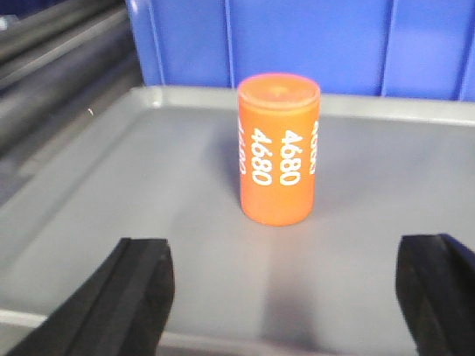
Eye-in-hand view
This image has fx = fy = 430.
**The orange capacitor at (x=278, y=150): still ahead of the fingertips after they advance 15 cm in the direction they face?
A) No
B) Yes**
A

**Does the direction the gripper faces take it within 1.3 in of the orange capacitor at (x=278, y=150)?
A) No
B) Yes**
B

